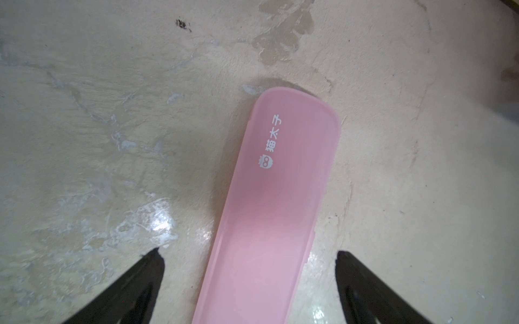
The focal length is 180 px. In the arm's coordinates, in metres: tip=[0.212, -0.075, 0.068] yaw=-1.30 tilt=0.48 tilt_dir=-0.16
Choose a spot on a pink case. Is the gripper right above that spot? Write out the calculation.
Pink case: pixel (265, 233)
Spot straight below the gripper: (241, 229)
Error right in the picture ≈ 0.018 m
Error up in the picture ≈ -0.005 m
Picture right, in the arm's axes = (cos(yaw), sin(yaw)) = (cos(-1.30), sin(-1.30)) = (0.267, -0.964)
Picture up, in the arm's axes = (-sin(yaw), cos(yaw)) = (0.964, 0.267)
Move = error right × picture right + error up × picture up = 0.018 × (0.267, -0.964) + (-0.005) × (0.964, 0.267) = (0.000, -0.019) m
New position = tip + move = (0.212, -0.075) + (0.000, -0.019) = (0.212, -0.094) m
Distance to move = √(0.000² + (-0.019)²) = 0.019 m
Lined up (within 0.02 m)? 0.019 < 0.02, so yes
